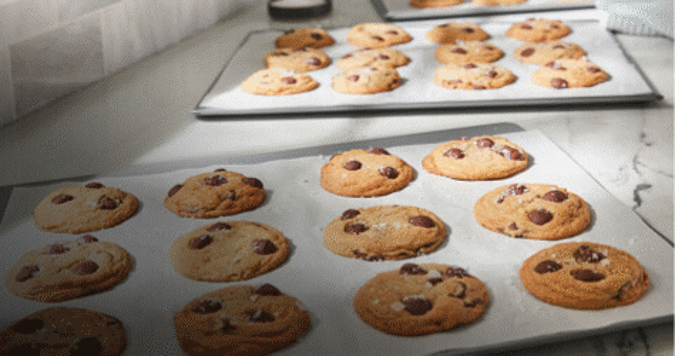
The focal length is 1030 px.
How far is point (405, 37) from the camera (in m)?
1.12
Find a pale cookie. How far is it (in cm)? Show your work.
Location: (420, 299)
Edges: (353, 304), (489, 295)
Apparent size = sqrt((489 - 353)^2 + (304 - 295)^2) = 136 px
Actual size: about 8.4 cm
Depth = focal length * actual size / apparent size = 1030 * 8.4 / 136 = 63.6 cm
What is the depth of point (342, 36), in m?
1.16
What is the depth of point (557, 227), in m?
0.71
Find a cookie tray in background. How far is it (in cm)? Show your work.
Location: (420, 76)
Edges: (202, 97), (638, 71)
Apparent size = sqrt((638 - 202)^2 + (97 - 71)^2) = 437 px
Actual size: about 40.1 cm
Depth = focal length * actual size / apparent size = 1030 * 40.1 / 437 = 94.5 cm
